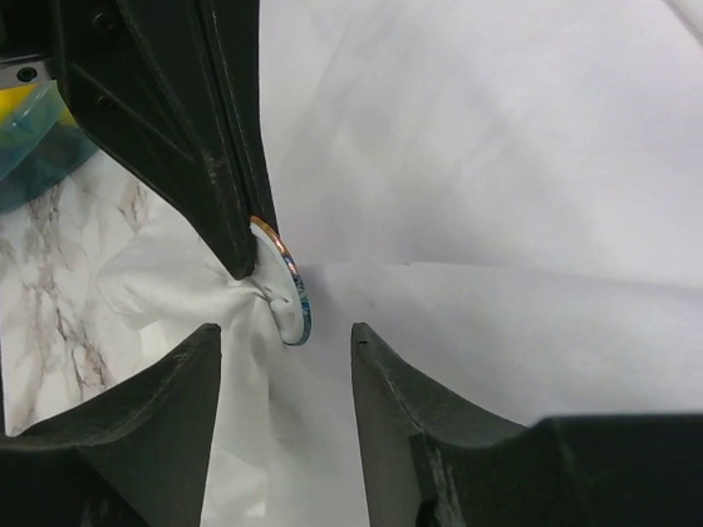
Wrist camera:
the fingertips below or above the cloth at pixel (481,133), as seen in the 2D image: below
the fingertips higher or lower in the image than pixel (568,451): higher
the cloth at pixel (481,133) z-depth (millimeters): 282
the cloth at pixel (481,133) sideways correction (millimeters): right by 109
